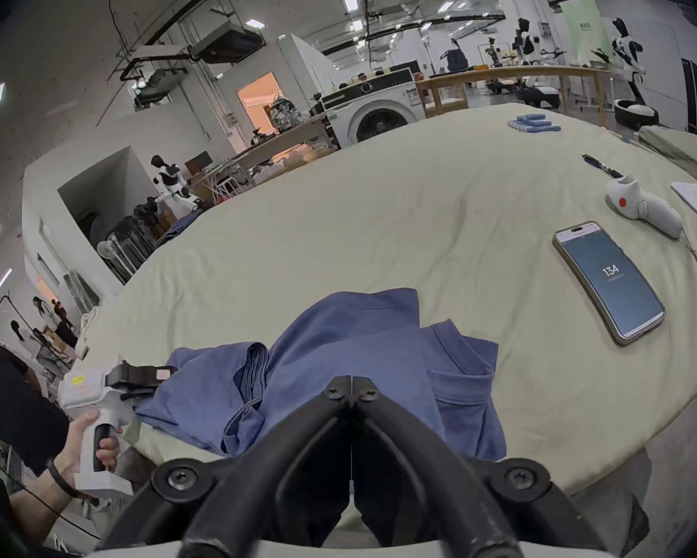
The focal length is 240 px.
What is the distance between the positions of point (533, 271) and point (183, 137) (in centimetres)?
687.9

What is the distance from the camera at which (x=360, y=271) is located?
0.32 m

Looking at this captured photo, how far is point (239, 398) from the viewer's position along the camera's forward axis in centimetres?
20.4

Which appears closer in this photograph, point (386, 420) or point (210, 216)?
point (386, 420)

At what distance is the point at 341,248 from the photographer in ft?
1.25

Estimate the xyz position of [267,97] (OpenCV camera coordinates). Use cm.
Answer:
(-214.6, -471.4, 501.6)

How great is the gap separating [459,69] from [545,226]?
2.04 metres

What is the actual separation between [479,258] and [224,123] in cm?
691.7

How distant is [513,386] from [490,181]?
0.34 m

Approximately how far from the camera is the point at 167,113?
391.2 cm

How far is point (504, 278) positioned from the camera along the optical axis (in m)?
0.22

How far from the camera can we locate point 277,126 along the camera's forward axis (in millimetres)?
1590

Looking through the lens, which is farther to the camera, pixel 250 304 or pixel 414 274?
pixel 250 304

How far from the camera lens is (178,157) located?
14.200 ft

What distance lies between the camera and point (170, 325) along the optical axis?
42.6 centimetres

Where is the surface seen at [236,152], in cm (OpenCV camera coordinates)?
(-287.9, -320.5, 528.0)

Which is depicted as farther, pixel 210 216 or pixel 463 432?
pixel 210 216

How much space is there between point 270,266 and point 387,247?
21.7 cm

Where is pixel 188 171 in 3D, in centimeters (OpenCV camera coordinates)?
(-368.1, -243.9, 449.1)

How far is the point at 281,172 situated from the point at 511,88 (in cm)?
595.1

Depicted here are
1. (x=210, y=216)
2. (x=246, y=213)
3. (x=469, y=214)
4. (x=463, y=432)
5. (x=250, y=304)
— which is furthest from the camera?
(x=210, y=216)

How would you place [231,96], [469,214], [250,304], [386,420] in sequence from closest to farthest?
[386,420] < [469,214] < [250,304] < [231,96]

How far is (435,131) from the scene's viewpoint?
702mm
